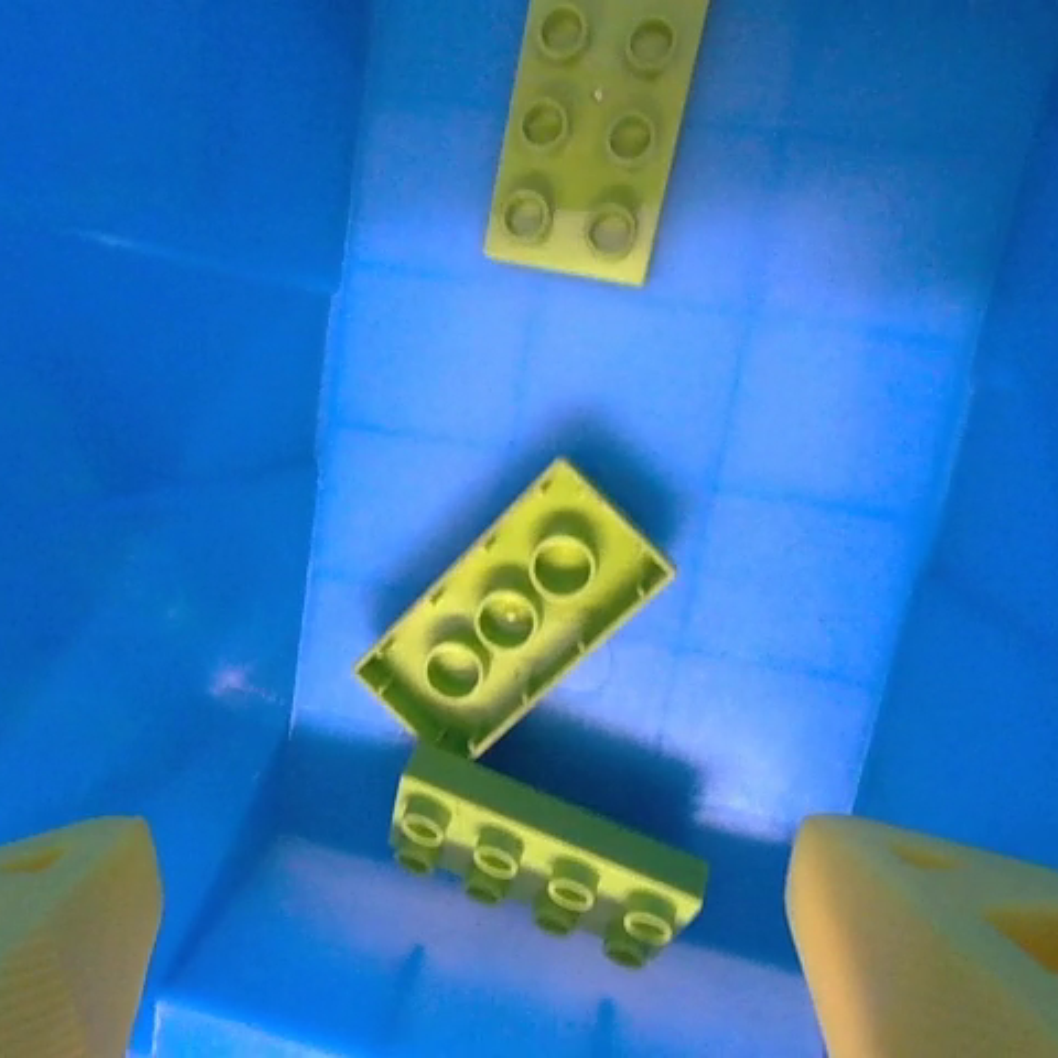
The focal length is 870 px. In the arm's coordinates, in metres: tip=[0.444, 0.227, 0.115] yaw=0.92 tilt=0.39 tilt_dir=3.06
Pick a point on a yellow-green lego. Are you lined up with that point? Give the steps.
Yellow-green lego: at (560, 571)
Going straight down, the gripper lands at: (560, 651)
Error right in the picture ≈ 0.000 m
Error up in the picture ≈ 0.016 m
Picture right, in the arm's axes = (cos(yaw), sin(yaw)) = (cos(0.92), sin(0.92)) = (0.606, 0.796)
Picture up, in the arm's axes = (-sin(yaw), cos(yaw)) = (-0.796, 0.606)
Move = error right * picture right + error up * picture up = 0.000 * (0.606, 0.796) + 0.016 * (-0.796, 0.606) = (-0.013, 0.010) m
Goal = tip + move = (0.444, 0.227) + (-0.013, 0.010) = (0.431, 0.237) m
Distance to move = sqrt((-0.013)^2 + 0.010^2) = 0.016 m
Lined up (within 0.02 m)? 0.016 < 0.02, so yes
